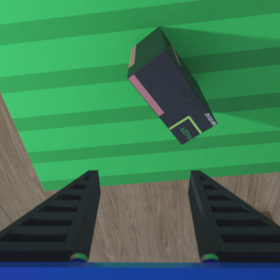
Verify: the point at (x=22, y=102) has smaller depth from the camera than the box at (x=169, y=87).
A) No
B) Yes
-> A
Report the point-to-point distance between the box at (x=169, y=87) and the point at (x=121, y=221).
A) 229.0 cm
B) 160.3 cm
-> B
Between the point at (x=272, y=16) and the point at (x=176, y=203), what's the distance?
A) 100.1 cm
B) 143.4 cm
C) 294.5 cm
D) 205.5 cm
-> B
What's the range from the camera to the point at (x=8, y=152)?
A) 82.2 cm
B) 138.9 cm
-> B
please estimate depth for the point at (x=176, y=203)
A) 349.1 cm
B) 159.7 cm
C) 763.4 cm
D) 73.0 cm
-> B
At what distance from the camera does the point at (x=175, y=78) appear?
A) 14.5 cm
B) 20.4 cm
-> B
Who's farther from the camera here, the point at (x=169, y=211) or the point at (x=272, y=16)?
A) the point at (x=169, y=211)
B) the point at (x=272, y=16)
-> A
